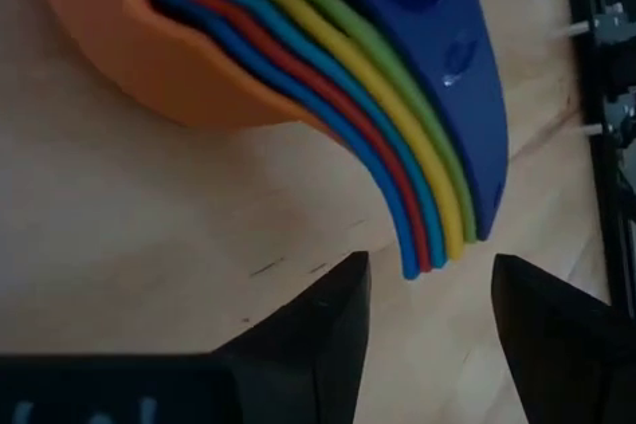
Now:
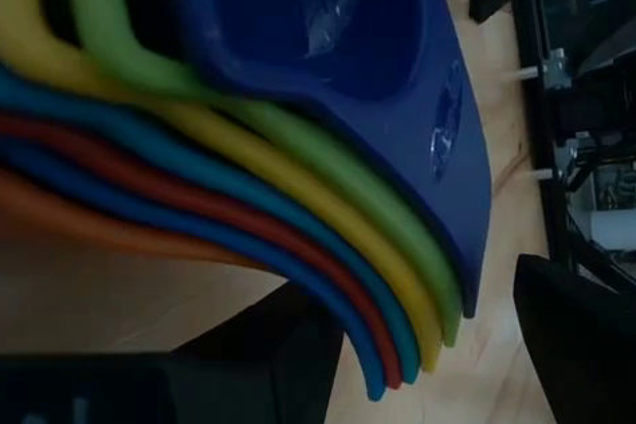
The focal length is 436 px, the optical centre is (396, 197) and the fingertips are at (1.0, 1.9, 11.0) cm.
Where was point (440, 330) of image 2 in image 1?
[462, 227]
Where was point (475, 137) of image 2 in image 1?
[488, 69]
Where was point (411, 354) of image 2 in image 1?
[438, 241]
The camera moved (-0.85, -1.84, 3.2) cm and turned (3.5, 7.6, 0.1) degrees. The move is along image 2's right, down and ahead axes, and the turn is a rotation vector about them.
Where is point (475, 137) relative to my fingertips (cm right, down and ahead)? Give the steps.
Match in image 1: (488, 69)
Lens distortion: small
Without the rotation = (488, 69) rotated by (-3.5, -7.6, -0.1) degrees = (428, 99)
Parallax in x = 428 - 475 = -47 px
Pixels from centre = 428 - 396 = 32 px
Depth = (focal length * move right - pixels from centre * move ahead) / parallax = (436 * (-0.85) - 32 * 3.2) / (-47) = (-370.6 - 102.4) / (-47) = -473 / (-47) = 10.1 cm
Right of the camera = (x - centre x) * depth / focal length = (475 - 396) * 10.1 / 436 = 1.8 cm
Down from the camera = (y - centre y) * depth / focal length = (137 - 197) * 10.1 / 436 = -1.4 cm
Offset = (right, down, depth) - fingertips = (1.8, -1.4, 10.1) - (1.0, 1.9, 11.0) = (0.8, -3.3, -0.9) cm
Between the fingers? no
